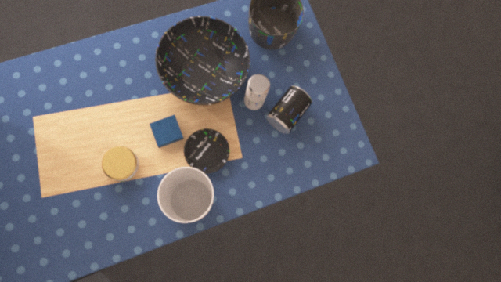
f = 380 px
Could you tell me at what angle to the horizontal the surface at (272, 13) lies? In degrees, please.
0°
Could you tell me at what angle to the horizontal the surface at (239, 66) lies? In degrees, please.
50°
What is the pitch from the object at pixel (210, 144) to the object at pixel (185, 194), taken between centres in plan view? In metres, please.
0.129 meters
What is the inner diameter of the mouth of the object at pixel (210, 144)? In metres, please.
0.113 meters
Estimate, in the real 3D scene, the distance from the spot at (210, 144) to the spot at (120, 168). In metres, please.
0.231 meters
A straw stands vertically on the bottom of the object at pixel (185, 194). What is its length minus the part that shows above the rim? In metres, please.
0.187 meters
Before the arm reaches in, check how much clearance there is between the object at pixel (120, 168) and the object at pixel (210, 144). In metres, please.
0.116 meters
